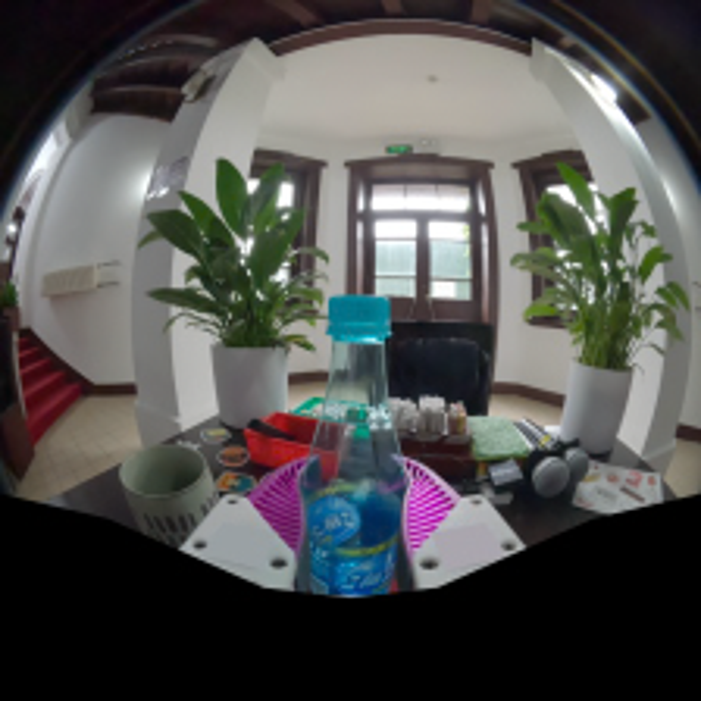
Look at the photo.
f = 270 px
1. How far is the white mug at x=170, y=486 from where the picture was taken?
Approx. 0.22 m
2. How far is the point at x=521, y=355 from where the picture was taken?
Approx. 2.88 m
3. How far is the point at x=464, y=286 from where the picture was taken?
Approx. 3.34 m
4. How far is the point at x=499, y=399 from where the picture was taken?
Approx. 2.90 m
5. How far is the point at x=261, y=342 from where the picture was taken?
Approx. 0.51 m
